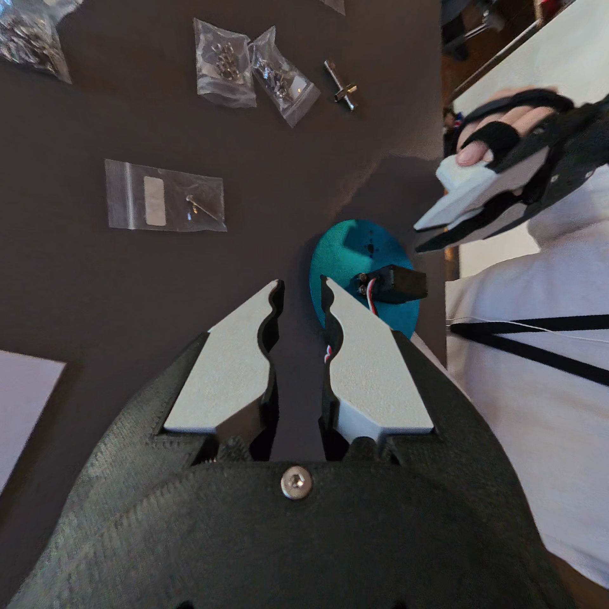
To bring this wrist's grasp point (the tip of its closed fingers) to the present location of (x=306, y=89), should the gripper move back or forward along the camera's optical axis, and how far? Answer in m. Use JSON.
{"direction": "forward", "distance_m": 0.059}

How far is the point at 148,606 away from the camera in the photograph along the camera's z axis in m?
0.037

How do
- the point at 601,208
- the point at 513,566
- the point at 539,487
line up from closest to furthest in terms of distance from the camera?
the point at 513,566 < the point at 539,487 < the point at 601,208

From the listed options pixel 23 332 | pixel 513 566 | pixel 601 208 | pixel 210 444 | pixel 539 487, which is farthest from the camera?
pixel 601 208

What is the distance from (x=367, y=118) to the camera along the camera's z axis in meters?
0.259

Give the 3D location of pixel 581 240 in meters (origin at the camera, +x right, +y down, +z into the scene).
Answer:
(0.313, -0.072, 0.288)

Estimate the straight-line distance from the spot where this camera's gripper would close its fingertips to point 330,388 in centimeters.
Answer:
8.9

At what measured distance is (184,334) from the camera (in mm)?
153

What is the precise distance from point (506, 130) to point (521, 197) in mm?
61

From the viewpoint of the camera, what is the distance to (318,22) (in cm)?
24.1

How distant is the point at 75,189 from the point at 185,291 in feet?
0.247

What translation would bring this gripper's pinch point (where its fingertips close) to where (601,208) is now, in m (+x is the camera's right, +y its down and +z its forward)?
(0.341, -0.096, 0.140)

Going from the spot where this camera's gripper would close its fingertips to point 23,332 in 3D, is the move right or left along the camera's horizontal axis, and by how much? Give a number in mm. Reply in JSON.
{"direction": "left", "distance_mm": 131}

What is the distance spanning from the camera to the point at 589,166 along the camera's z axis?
21.1cm

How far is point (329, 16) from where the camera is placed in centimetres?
25.0

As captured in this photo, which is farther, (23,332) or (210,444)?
(23,332)

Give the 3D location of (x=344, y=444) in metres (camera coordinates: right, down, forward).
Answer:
(0.029, 0.100, 0.183)

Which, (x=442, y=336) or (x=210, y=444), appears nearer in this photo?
(x=210, y=444)

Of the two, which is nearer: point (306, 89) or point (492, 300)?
point (306, 89)

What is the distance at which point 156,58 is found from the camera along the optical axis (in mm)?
164

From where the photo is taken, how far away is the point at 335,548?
0.138ft

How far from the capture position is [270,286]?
0.409ft

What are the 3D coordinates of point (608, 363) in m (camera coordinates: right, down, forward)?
(0.282, 0.055, 0.237)

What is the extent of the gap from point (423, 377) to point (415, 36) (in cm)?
45.3

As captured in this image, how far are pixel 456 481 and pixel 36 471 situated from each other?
6.67 inches

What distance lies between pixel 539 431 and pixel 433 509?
31.8 cm

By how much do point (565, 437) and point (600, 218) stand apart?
25.0 centimetres
